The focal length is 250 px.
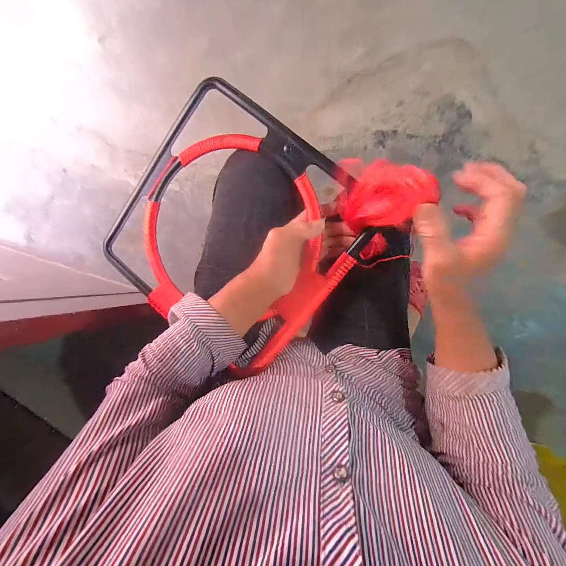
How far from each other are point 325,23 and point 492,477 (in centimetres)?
113.5

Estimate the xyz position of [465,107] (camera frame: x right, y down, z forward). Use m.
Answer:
(0.513, -0.494, 0.701)

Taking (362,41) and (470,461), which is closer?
(470,461)

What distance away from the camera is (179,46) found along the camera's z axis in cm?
87.5

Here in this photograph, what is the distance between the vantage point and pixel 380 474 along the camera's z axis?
284 millimetres

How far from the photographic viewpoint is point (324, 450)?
0.242 m

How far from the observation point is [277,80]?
819mm

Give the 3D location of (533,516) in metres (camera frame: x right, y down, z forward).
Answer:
(0.235, 0.220, 0.234)

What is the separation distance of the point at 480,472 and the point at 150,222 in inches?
20.72

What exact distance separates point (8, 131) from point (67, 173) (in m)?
0.676

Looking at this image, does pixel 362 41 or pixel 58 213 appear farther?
pixel 58 213

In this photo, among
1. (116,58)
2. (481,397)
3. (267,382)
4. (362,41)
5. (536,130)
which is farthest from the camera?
(116,58)

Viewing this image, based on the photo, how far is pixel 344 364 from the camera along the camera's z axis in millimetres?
347

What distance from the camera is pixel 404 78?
0.722 metres

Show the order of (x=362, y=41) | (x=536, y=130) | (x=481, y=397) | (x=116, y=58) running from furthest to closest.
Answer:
1. (x=116, y=58)
2. (x=362, y=41)
3. (x=536, y=130)
4. (x=481, y=397)

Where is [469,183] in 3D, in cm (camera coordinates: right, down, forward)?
(18.3, -9.8, 24.5)

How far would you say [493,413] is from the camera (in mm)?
268

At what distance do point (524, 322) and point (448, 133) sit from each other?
568 millimetres

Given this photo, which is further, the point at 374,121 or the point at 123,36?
the point at 123,36

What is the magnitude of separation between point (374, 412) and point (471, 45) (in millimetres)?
978

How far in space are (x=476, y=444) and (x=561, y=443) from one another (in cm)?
70.7

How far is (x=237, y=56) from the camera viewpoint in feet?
2.779

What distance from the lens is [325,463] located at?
0.233m
